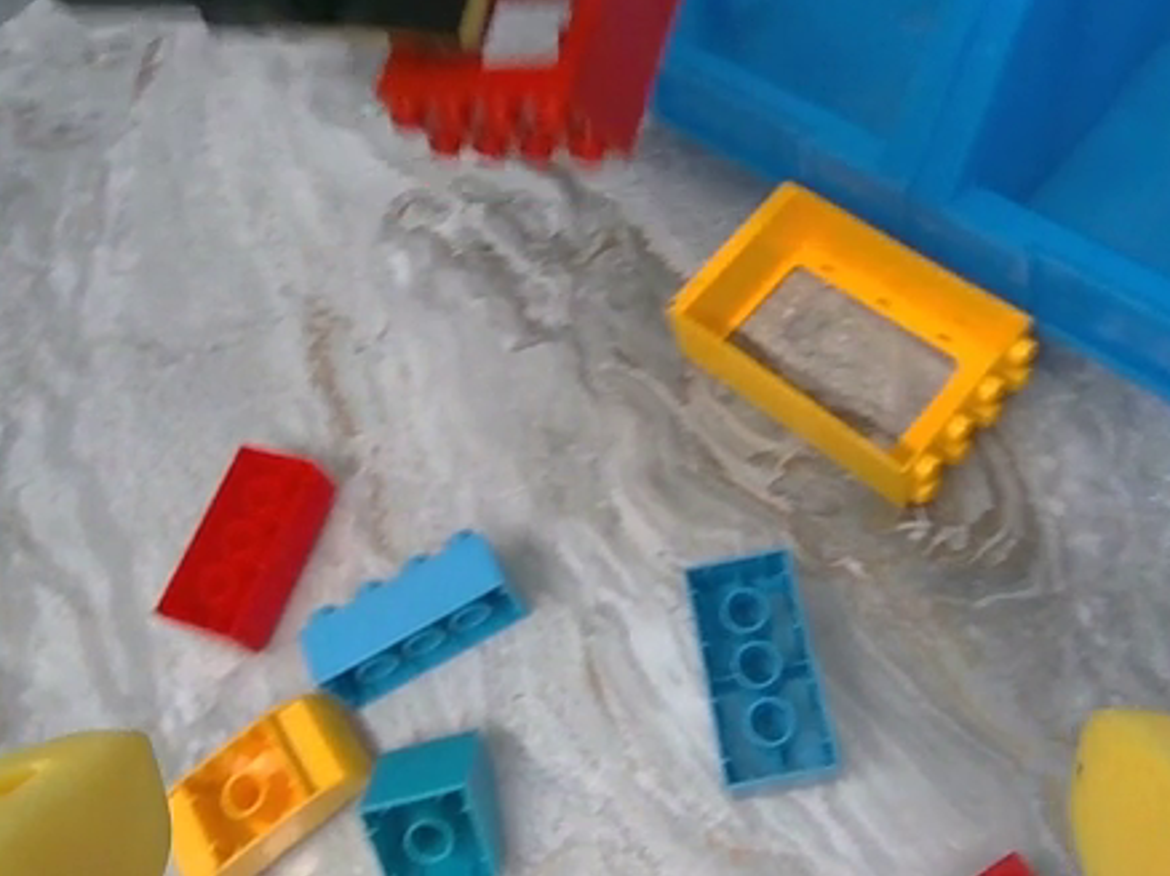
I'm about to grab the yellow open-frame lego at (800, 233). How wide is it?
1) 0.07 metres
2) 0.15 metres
1
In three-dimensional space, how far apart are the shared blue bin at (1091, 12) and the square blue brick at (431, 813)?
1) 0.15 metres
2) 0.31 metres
2
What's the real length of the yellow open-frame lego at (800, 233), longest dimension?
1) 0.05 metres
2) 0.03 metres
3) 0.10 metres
3
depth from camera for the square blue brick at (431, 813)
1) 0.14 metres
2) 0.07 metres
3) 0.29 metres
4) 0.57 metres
3
